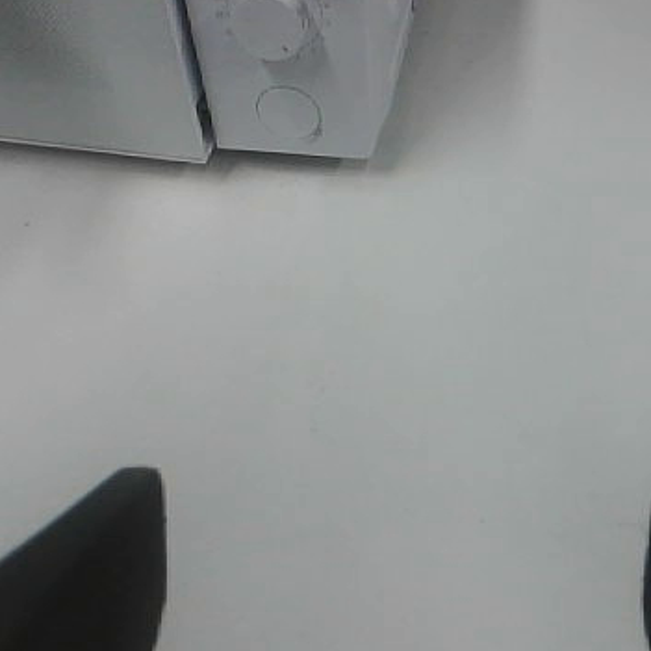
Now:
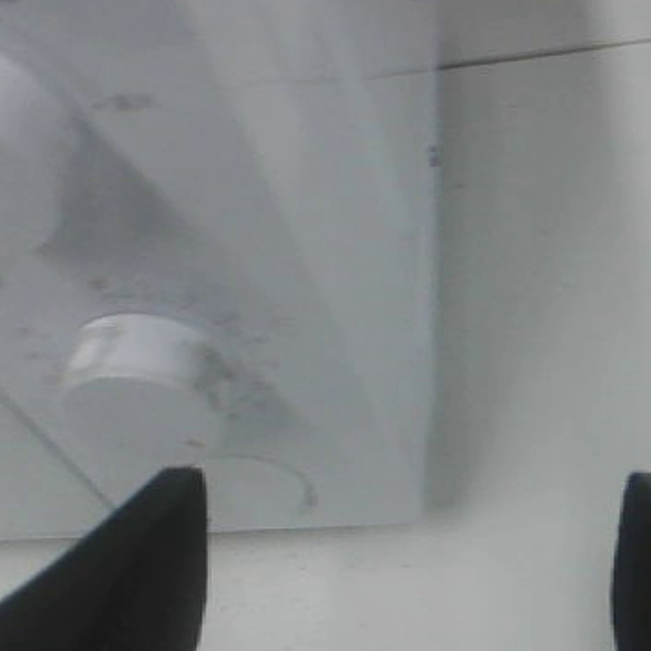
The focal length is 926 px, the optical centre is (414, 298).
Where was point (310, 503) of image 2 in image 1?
[317, 134]
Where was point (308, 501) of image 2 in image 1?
[316, 132]
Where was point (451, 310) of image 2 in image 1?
[408, 90]
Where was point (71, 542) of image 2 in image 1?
[173, 154]
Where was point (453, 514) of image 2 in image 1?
[390, 176]
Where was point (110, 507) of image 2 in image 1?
[212, 119]
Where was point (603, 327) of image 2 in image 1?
[492, 110]
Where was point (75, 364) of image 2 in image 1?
out of view
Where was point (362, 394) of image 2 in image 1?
[366, 54]
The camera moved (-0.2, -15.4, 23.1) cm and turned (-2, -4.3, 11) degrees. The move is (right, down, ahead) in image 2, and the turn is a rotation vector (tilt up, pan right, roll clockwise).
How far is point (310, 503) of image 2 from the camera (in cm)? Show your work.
Same point in image 1: (317, 134)
Lens distortion: small
With the camera's turn undone = (317, 134) rotated by (2, 4.3, -11) degrees = (353, 117)
Shift in y = 117 − 503 = -386 px
Pixels from centre = 117 − 298 = -181 px
Depth = (focal length × move down − pixels from centre × move ahead) ÷ shift = (926 × (-15.4) − (-181) × 23.1) ÷ (-386) = (-14260.4 − (-4181.1)) ÷ (-386) = -10079.3 ÷ (-386) = 26.1 cm
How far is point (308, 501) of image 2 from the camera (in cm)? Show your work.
Same point in image 1: (316, 132)
Lens distortion: small
With the camera's turn undone = (316, 132) rotated by (2, 4.3, -11) degrees = (352, 115)
Shift in y = 115 − 501 = -386 px
Pixels from centre = 115 − 298 = -183 px
Depth = (focal length × move down − pixels from centre × move ahead) ÷ shift = (926 × (-15.4) − (-183) × 23.1) ÷ (-386) = (-14260.4 − (-4227.3)) ÷ (-386) = -10033.1 ÷ (-386) = 26.0 cm
